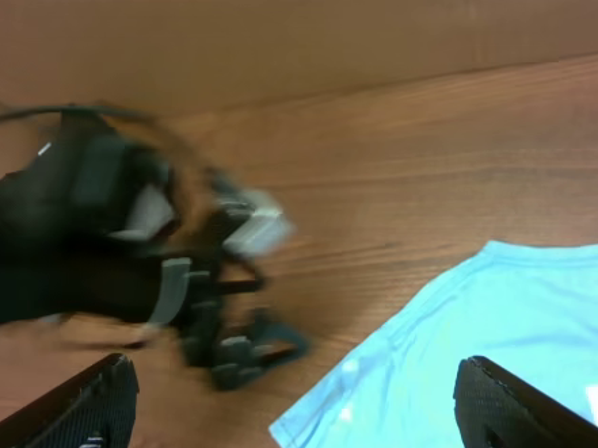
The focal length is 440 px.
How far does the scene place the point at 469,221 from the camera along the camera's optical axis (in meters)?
0.53

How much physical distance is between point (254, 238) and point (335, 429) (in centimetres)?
28.6

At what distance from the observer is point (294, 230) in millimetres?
624

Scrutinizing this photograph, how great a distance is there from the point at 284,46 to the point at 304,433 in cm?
50.8

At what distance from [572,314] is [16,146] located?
107.8 centimetres

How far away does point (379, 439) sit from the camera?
0.47 m

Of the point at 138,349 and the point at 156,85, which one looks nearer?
the point at 138,349

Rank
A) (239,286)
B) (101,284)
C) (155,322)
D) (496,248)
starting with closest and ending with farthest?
(101,284)
(155,322)
(239,286)
(496,248)

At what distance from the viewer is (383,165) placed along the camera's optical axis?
60.8 centimetres

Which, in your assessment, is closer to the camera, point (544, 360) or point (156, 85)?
point (544, 360)

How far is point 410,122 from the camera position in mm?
619

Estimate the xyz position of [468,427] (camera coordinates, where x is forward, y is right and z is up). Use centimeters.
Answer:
(9.0, 3.4, -4.1)

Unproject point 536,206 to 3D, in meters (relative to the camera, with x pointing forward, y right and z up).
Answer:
(0.504, 0.272, 0.020)

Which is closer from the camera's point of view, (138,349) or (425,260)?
(425,260)

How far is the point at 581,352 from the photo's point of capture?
43.2cm

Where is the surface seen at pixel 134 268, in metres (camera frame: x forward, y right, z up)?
(0.299, -0.112, -0.031)

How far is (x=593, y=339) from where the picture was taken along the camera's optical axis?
1.416ft

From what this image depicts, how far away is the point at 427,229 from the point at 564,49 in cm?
28.9

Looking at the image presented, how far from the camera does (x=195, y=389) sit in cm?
58.7

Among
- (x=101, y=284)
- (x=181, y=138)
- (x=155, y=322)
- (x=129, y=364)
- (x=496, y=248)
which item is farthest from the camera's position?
(x=181, y=138)

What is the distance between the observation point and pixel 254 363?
13.08 inches

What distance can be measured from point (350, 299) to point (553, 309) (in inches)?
8.69

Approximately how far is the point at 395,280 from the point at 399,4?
0.34 metres
